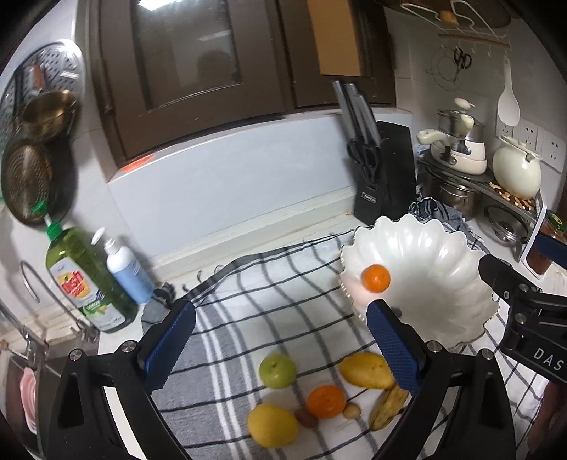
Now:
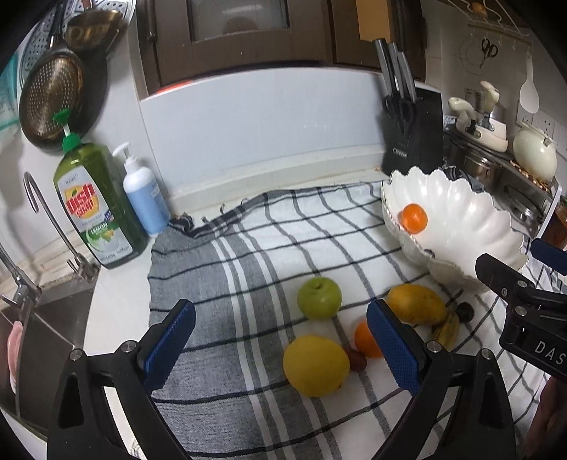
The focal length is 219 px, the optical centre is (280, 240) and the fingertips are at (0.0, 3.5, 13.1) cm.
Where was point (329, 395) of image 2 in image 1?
[288, 446]
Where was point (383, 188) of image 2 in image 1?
[344, 251]
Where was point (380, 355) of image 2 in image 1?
[329, 417]
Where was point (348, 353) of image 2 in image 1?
[299, 417]
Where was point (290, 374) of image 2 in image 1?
[253, 432]
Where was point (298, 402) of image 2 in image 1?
[265, 449]
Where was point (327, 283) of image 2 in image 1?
[281, 361]
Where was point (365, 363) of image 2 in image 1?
[316, 422]
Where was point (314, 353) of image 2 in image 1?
[269, 420]
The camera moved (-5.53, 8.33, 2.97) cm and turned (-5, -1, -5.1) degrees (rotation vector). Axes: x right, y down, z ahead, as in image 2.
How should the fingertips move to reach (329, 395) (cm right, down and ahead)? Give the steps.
Match in image 1: (288, 446)
Lens distortion: too large to triangulate
Depth by eye ≈ 16.9 cm
Right of the camera ≈ 4.7 cm
Down from the camera ≈ 15.0 cm
Offset = (right, down, depth) - fingertips = (4.7, 15.0, 16.9) - (0.0, 3.5, 13.1) = (4.7, 11.5, 3.8) cm
Between the fingers? no
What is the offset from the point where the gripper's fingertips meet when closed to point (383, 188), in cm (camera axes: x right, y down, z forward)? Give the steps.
Match in image 1: (344, 251)
Lens distortion: too large to triangulate
Depth by eye ≈ 30.8 cm
Right of the camera ≈ 16.2 cm
Down from the camera ≈ -8.2 cm
Offset = (right, down, depth) - fingertips = (16.2, -8.2, 30.8) - (0.0, 3.5, 13.1) = (16.2, -11.7, 17.7) cm
Between the fingers? no
